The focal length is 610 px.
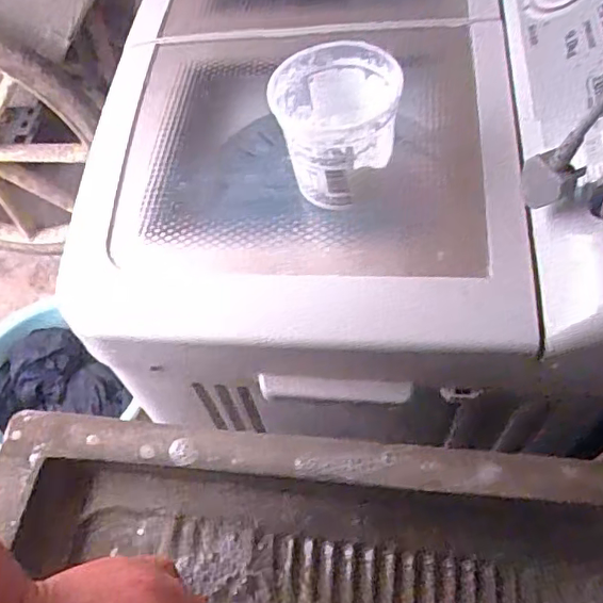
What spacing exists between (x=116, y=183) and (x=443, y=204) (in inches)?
11.11

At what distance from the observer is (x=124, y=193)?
1.720ft

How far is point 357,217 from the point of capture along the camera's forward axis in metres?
0.478

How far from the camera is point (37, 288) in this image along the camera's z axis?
1.578 meters

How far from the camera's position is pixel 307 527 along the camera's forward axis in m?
0.440

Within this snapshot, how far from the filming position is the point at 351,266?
1.477 feet

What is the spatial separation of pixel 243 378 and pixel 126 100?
11.60 inches

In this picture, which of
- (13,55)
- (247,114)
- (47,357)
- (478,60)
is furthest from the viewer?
(47,357)

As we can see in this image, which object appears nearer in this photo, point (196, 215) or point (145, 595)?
point (145, 595)

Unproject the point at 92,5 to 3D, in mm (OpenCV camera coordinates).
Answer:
(-359, -507, 1051)

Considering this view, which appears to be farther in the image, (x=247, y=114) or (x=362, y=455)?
(x=247, y=114)

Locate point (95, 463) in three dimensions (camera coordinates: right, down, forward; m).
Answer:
(-0.148, 0.116, 0.440)

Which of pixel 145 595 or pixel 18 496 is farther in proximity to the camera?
pixel 18 496

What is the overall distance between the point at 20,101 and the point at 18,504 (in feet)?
3.277

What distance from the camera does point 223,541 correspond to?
0.434m

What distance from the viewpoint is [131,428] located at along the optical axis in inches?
17.44

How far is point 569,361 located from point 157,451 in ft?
1.029

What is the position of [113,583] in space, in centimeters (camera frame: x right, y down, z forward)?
(-10.7, 16.1, 35.0)

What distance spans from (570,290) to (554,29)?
245 mm

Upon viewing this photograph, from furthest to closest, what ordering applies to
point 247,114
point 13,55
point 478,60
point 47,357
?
point 47,357 → point 13,55 → point 247,114 → point 478,60

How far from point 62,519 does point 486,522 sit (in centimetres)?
30.8

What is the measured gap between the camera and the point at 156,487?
45.4cm

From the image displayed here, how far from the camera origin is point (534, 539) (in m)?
0.447
